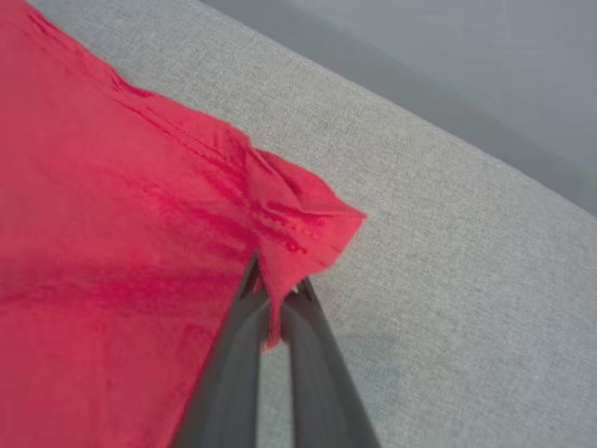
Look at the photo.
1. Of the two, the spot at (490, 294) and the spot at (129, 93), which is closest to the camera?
The spot at (129, 93).
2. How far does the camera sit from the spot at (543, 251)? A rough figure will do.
21 cm.
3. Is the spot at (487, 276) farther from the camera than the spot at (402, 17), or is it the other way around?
The spot at (402, 17).
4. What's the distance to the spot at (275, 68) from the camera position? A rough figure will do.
19 cm.
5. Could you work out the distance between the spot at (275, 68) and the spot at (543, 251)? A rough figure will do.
21 cm.
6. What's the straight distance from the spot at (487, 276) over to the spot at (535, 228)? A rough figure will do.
5 cm.
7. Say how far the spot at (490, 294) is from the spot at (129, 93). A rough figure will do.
24 cm.
